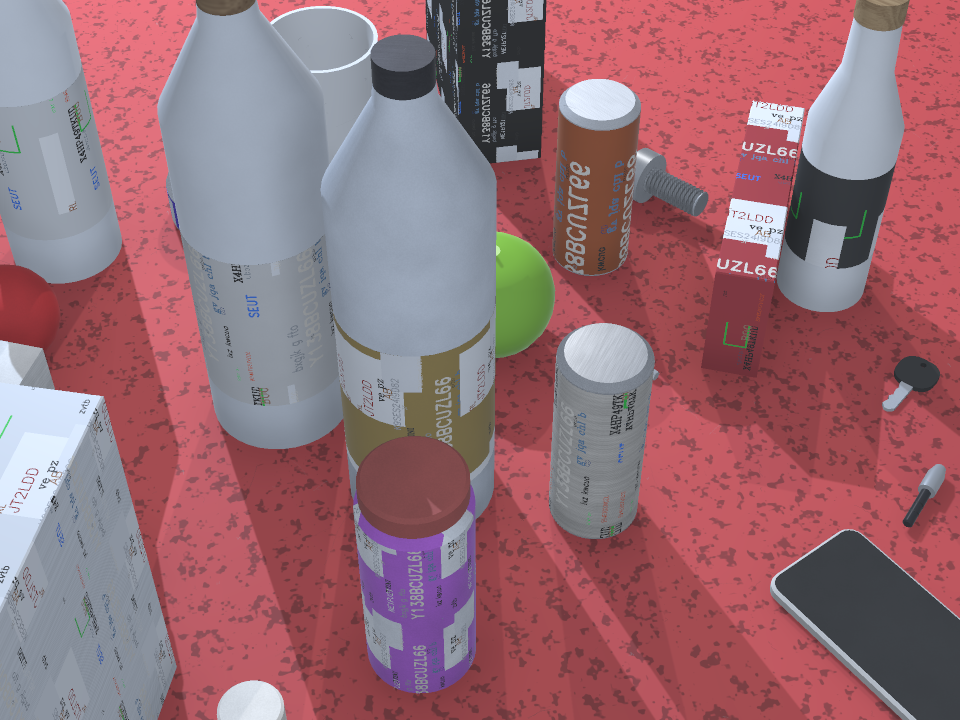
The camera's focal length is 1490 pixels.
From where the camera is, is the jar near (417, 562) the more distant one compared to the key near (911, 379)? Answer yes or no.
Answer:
No
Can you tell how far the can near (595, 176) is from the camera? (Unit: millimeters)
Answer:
The camera is 970 mm from the can near (595, 176).
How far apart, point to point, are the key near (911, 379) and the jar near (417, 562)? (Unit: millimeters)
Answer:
They're about 406 mm apart.
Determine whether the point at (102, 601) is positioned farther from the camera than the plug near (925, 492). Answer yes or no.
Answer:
No
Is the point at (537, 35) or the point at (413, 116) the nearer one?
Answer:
The point at (413, 116) is closer to the camera.
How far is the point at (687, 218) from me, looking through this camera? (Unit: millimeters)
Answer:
Around 1081 mm.
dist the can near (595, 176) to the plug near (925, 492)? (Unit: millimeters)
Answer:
Approximately 287 mm.
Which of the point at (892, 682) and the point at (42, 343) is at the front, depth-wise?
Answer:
The point at (892, 682), I think.
